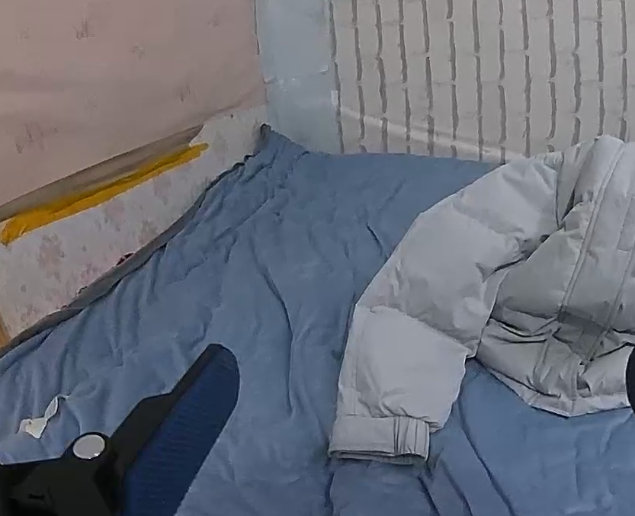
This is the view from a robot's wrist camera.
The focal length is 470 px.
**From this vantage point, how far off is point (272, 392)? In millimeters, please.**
Estimated at 725 millimeters.

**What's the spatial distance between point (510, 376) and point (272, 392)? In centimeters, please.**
About 36.7 centimeters.

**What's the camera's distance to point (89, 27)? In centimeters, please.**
It's about 100.6 centimeters away.

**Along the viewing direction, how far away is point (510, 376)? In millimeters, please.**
That's 663 millimeters.

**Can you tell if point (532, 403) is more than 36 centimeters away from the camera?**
Yep.

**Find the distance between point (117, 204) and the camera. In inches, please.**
About 46.4 inches.

